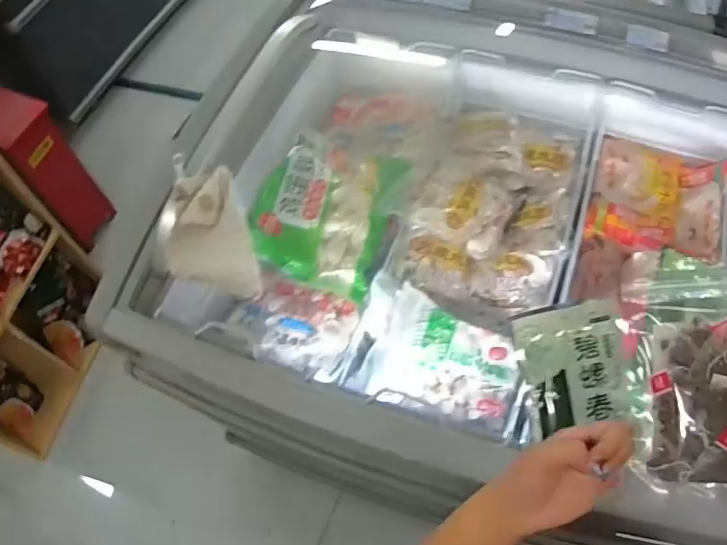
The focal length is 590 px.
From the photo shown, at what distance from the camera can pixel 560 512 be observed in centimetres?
41.0

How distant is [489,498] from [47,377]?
5.625ft

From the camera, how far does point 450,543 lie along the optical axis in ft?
1.330

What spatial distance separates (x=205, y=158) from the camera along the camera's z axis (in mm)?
864

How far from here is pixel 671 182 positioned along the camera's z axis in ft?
3.186

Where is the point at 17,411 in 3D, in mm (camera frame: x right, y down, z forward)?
(-1105, 464, 1623)

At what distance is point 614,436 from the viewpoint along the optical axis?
399 mm

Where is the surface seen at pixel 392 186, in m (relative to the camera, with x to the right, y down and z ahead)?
(0.051, -0.151, 1.032)

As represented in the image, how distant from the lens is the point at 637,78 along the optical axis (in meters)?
0.923

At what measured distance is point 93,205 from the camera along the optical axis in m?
1.847

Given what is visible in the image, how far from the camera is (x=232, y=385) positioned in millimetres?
785

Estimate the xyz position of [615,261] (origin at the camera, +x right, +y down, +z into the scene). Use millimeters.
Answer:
(448, -13, 993)

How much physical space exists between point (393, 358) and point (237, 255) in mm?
266

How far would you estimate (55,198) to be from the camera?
1628mm
